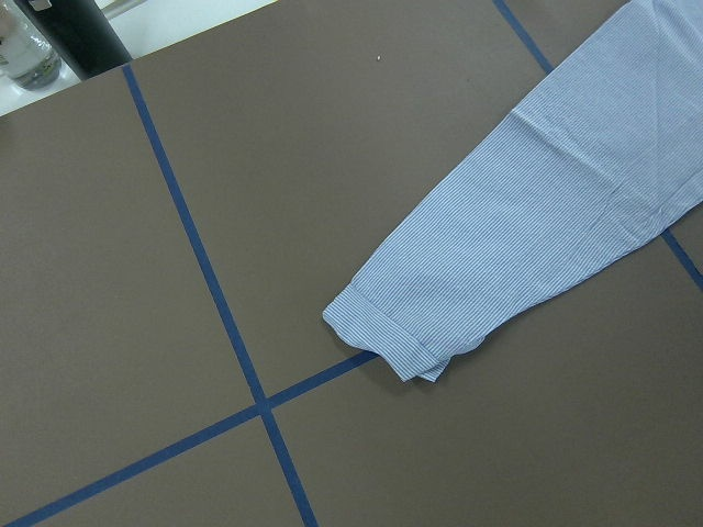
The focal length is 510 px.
estimated depth of the spot at pixel (227, 48):
0.560 m
camera-to-spot at pixel (47, 422) distance:
0.448 m
sensor-to-spot at pixel (336, 336) distance:
0.461 m
the spot at pixel (222, 135) distance from lens:
0.527 m
